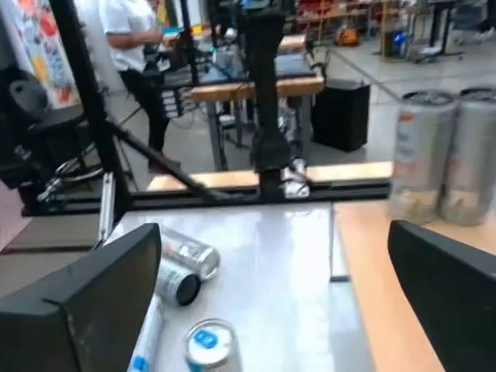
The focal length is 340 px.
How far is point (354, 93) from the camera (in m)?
2.693
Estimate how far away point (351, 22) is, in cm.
560.2
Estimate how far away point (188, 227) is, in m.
0.737
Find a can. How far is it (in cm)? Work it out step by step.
Position in the image: (210, 339)
Endpoints: (185, 345), (238, 345)
Size in the image = 238 − 185 = 53 px
True size ≈ 5.1 cm
Distance from the camera = focal length × true size ÷ size in the image = 340 × 5.1 ÷ 53 = 32.7 cm
